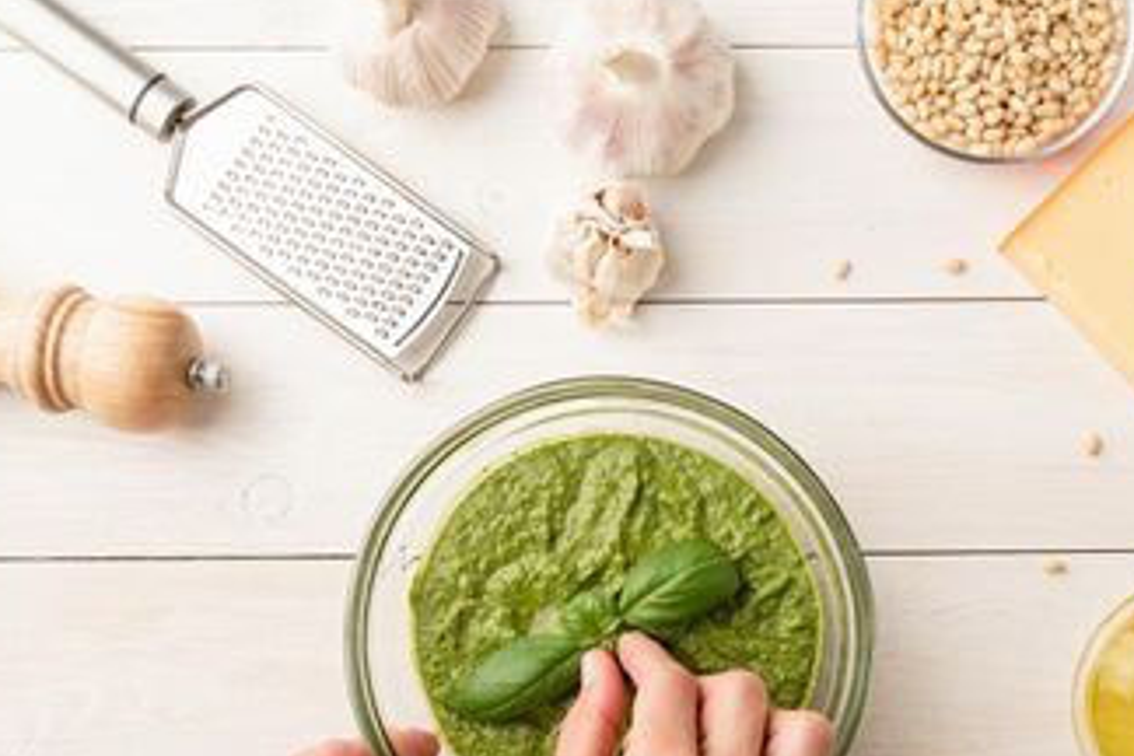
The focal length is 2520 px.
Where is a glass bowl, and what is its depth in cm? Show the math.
Position in the image: (502, 442)
Edge pixels: (348, 659), (824, 484)
Apparent size = √((824 - 348)² + (659 - 484)²) = 507 px
Real size ≈ 17.3 cm
Depth = focal length · real size / apparent size = 2520 · 17.3 / 507 = 86.0 cm
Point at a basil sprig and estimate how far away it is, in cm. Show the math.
Position in the image: (596, 624)
Edge pixels: (456, 712), (729, 554)
Apparent size = √((729 - 456)² + (712 - 554)²) = 315 px
Real size ≈ 10.1 cm
Depth = focal length · real size / apparent size = 2520 · 10.1 / 315 = 80.8 cm
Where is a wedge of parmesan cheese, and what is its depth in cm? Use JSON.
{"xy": [1121, 253], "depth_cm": 91.0}
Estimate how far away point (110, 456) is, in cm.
91.3
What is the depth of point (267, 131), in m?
0.90
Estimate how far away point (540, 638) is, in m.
0.81
